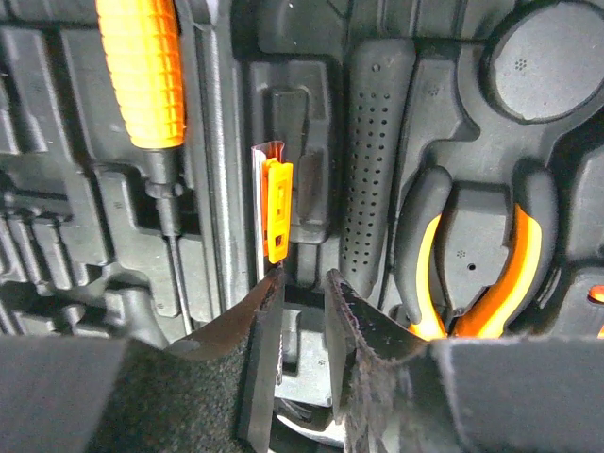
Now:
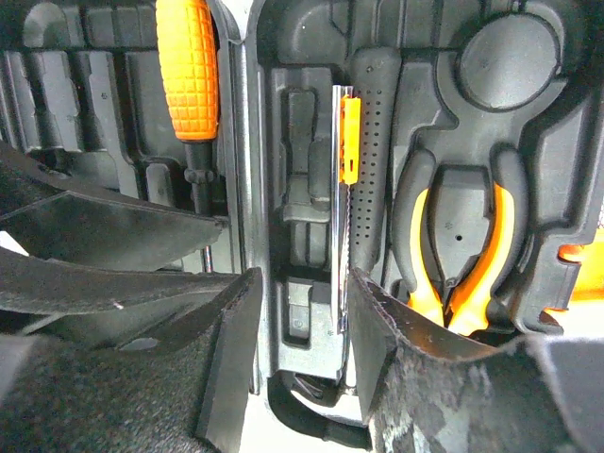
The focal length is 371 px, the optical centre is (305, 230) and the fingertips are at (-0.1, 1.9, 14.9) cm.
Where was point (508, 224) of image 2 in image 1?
[531, 255]
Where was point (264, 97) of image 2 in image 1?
[242, 99]
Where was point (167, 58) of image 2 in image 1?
[114, 45]
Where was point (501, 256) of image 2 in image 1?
[520, 289]
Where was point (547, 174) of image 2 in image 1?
[586, 203]
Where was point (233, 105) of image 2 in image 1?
[203, 108]
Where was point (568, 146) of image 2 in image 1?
out of view
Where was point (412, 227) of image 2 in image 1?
[420, 256]
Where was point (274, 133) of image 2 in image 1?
[255, 142]
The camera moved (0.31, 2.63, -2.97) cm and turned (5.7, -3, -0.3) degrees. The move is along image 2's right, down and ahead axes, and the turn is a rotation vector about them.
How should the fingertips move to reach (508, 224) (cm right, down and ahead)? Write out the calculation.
In image 1: (531, 255)
Lens distortion: small
Corrected for the turn = (531, 255) rotated by (-5.7, 3, 0.3) degrees = (561, 295)
Parallax in y = 295 - 224 = 71 px
Pixels from centre = 295 - 230 = 65 px
Depth = (focal length × move down - pixels from centre × move ahead) / parallax = (371 × 2.63 - 65 × (-2.97)) / 71 = (975.73 - (-193.05)) / 71 = 1168.78 / 71 = 16.5 cm
Right of the camera = (x - centre x) × depth / focal length = (508 - 305) × 16.5 / 371 = 9.0 cm
Down from the camera = (y - centre y) × depth / focal length = (224 - 230) × 16.5 / 371 = -0.3 cm
From the fingertips = (right, down, depth) - fingertips = (9.0, -0.3, 16.5) - (-0.1, 1.9, 14.9) = (9.1, -2.2, 1.6) cm
Is that point where the fingertips would close? no
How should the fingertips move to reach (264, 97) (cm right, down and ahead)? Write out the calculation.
In image 1: (242, 99)
Lens distortion: small
Corrected for the turn = (242, 99) rotated by (-5.7, 3, 0.3) degrees = (264, 140)
Parallax in y = 140 - 97 = 43 px
Pixels from centre = 140 - 230 = -90 px
Depth = (focal length × move down - pixels from centre × move ahead) / parallax = (371 × 2.63 - (-90) × (-2.97)) / 43 = (975.73 - 267.3) / 43 = 708.43 / 43 = 16.5 cm
Right of the camera = (x - centre x) × depth / focal length = (264 - 305) × 16.5 / 371 = -1.8 cm
Down from the camera = (y - centre y) × depth / focal length = (97 - 230) × 16.5 / 371 = -5.9 cm
From the fingertips = (right, down, depth) - fingertips = (-1.8, -5.9, 16.5) - (-0.1, 1.9, 14.9) = (-1.7, -7.8, 1.6) cm
Is that point where the fingertips would close? no
